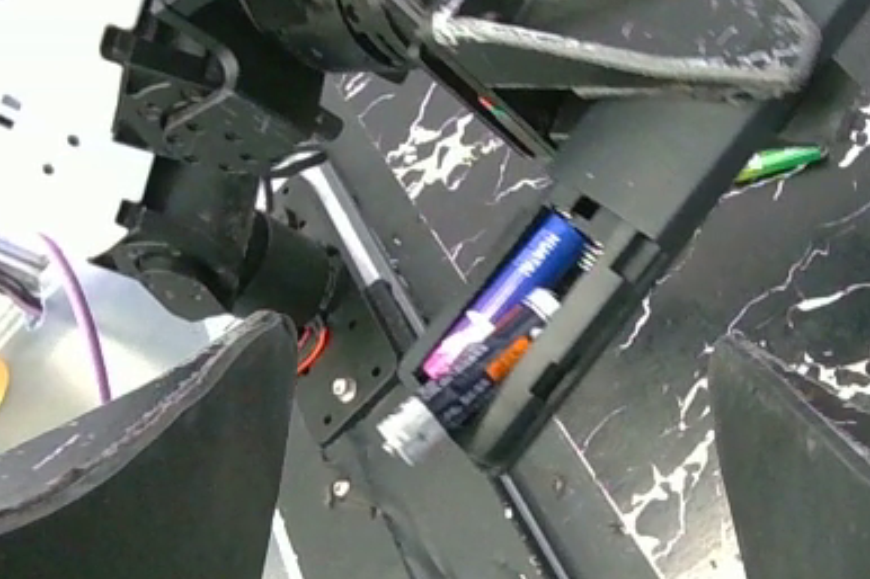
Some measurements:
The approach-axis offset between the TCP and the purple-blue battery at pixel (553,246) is 1.4 in.
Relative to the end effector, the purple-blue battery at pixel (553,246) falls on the right.
